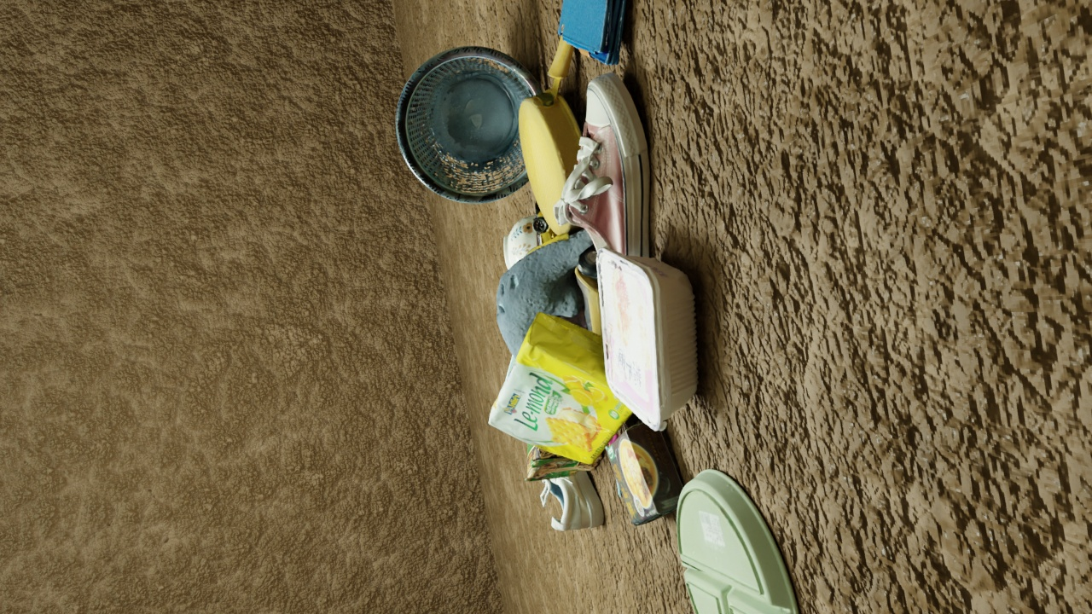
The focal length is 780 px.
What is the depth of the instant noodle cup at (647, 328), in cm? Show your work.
Endpoints: (643, 257), (657, 430)
True size ≈ 18.1 cm
Apparent size = √((657 − 643)² + (430 − 257)²) = 174 px
Distance from the camera = focal length × true size ÷ apparent size = 780 × 18.1 ÷ 174 = 81.1 cm
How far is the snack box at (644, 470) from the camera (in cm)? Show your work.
Endpoints: (629, 419), (661, 517)
True size ≈ 12.5 cm
Apparent size = √((661 − 629)² + (517 − 419)²) = 103 px
Distance from the camera = focal length × true size ÷ apparent size = 780 × 12.5 ÷ 103 = 94.7 cm
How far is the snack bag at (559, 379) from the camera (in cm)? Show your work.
Endpoints: (510, 363), (628, 418)
True size ≈ 16.5 cm
Apparent size = √((628 − 510)² + (418 − 363)²) = 130 px
Distance from the camera = focal length × true size ÷ apparent size = 780 × 16.5 ÷ 130 = 99.0 cm
